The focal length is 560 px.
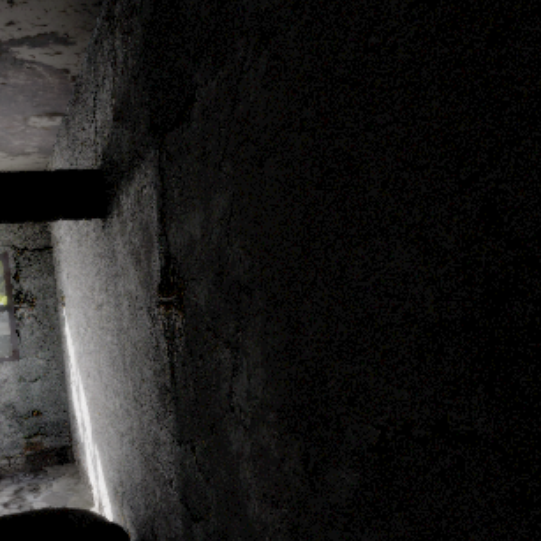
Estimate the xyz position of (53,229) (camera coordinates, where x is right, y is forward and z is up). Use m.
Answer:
(-4.77, 11.94, 0.89)

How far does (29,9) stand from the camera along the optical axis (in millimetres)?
5691

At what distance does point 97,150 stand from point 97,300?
82.3 inches

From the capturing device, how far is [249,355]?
10.6 feet

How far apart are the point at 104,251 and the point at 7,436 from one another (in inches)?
299

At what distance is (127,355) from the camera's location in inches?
242

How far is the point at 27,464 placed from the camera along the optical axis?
1204 cm

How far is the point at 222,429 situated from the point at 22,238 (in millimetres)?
10360

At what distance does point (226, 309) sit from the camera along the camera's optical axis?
11.4ft

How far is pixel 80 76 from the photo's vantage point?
24.1 feet

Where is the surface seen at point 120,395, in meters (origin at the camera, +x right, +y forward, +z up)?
(-1.86, 6.70, -1.56)

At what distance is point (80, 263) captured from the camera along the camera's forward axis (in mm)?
8815

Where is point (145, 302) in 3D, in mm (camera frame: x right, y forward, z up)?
(-1195, 5241, -309)

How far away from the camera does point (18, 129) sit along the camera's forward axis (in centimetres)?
937

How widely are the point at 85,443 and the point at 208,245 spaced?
8.12 meters

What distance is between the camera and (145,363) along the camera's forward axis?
5.43 metres
